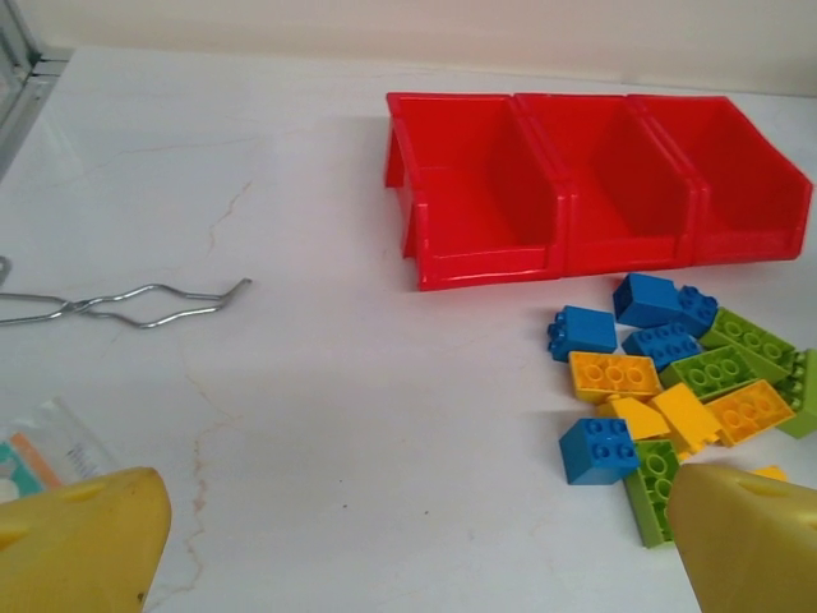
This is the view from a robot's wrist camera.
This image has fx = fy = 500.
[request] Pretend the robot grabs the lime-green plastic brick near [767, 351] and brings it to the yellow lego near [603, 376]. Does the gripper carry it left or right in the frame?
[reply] left
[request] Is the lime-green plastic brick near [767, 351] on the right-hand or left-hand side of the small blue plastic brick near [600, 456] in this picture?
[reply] right
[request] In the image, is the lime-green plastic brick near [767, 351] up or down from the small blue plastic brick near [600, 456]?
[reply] up
